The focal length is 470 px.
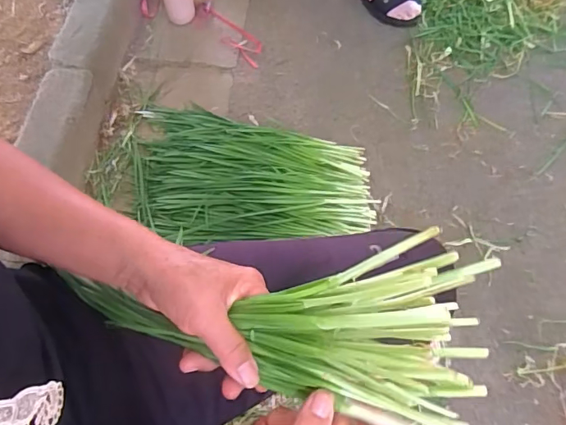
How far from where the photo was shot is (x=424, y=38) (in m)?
1.091

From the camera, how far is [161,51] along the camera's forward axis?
1064 millimetres

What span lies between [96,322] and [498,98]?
0.966 meters

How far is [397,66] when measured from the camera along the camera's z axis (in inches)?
41.65

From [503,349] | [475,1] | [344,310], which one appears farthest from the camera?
[475,1]

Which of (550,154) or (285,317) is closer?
(285,317)

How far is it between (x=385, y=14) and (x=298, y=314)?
992 mm

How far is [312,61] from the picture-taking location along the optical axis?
1.068 meters

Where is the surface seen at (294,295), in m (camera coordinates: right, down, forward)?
(0.006, 0.051, 0.295)

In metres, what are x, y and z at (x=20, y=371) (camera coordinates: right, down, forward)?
(-0.138, 0.083, 0.240)

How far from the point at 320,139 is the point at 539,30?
0.612 m

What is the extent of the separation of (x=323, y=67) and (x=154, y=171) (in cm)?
45.5

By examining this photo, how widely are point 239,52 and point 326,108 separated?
25.7 centimetres

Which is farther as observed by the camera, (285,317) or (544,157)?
(544,157)

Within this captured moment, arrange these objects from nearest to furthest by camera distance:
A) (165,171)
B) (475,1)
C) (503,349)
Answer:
(503,349) < (165,171) < (475,1)

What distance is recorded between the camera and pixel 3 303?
0.255 metres

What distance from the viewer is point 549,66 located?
1.075m

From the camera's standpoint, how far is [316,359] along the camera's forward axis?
29.6cm

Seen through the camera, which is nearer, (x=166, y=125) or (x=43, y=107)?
(x=43, y=107)

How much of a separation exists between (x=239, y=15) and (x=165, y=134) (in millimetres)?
441

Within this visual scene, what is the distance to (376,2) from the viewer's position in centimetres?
110.1

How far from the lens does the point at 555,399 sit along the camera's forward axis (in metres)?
0.772

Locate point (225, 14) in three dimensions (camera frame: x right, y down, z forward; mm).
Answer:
(-151, -515, 1179)
